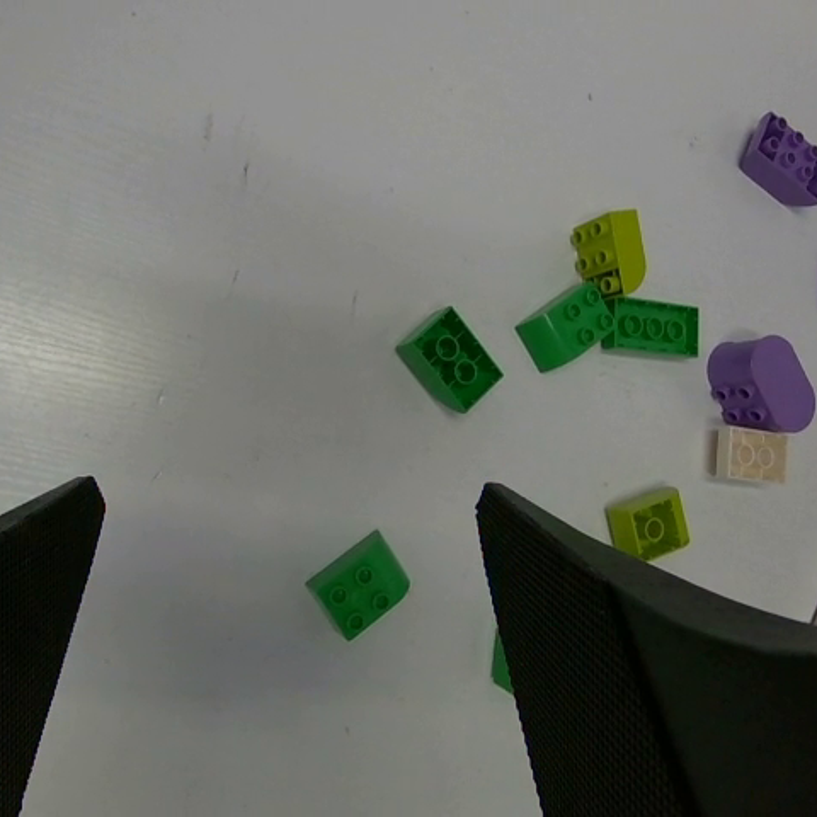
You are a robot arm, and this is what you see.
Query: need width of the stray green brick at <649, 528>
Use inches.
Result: Roughly 1.7 in
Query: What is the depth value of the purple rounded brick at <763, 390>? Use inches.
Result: Roughly 15.5 in
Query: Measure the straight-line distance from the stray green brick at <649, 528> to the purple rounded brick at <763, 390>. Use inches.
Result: Roughly 4.3 in
